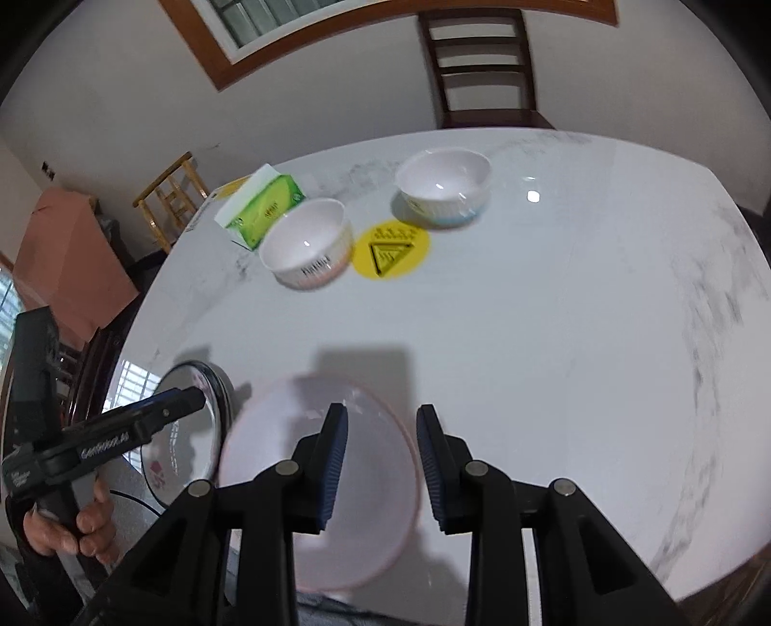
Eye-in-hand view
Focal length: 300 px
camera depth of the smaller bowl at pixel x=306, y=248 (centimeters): 38
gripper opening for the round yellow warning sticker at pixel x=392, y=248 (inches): 4
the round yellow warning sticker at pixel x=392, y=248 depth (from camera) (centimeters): 35
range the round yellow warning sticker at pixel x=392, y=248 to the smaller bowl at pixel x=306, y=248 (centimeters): 12
